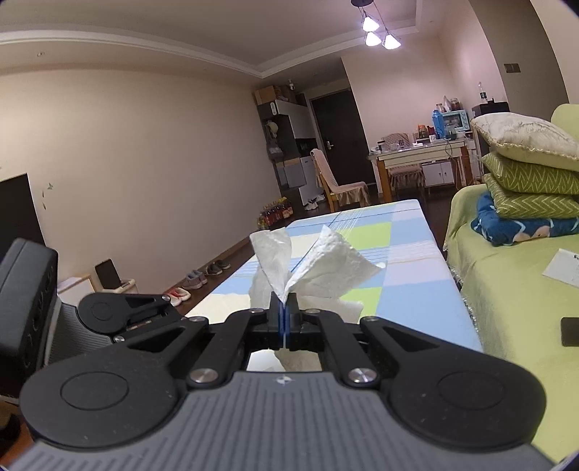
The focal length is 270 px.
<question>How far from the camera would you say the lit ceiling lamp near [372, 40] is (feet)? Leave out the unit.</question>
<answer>8.8</answer>
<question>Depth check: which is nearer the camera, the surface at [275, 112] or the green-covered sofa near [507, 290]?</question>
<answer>green-covered sofa near [507, 290]</answer>
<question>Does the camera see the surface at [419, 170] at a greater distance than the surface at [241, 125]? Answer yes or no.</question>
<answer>No</answer>
